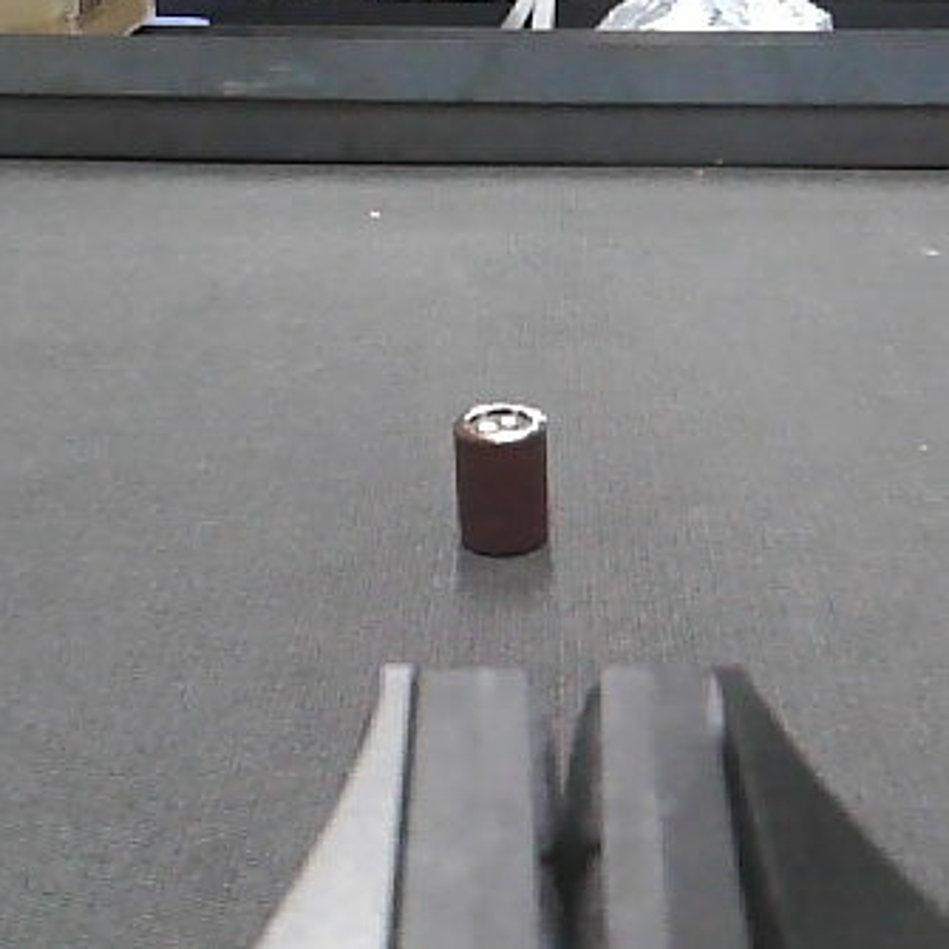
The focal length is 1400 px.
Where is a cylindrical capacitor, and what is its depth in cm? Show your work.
Position in the image: (499, 477)
Endpoints: (501, 403), (501, 556)
Size in the image = 556 − 403 = 153 px
Physical size ≈ 4.8 cm
Distance = focal length × physical size / size in the image = 1400 × 4.8 / 153 = 43.9 cm
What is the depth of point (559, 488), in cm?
48.6
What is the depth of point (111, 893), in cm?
31.0
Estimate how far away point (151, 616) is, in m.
0.413
